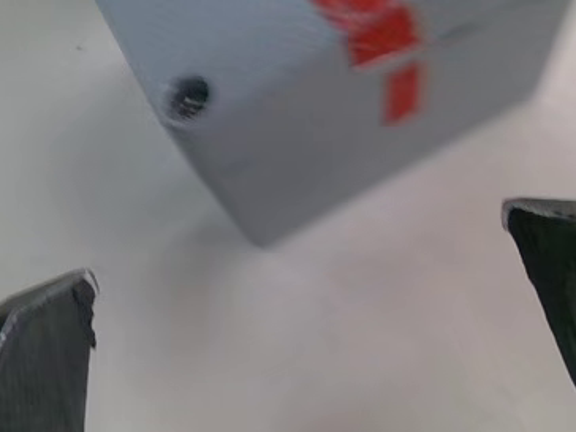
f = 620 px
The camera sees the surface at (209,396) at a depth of 12.3 cm.
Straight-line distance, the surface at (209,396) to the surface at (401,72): 7.1 cm.
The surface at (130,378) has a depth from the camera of 12.5 cm.
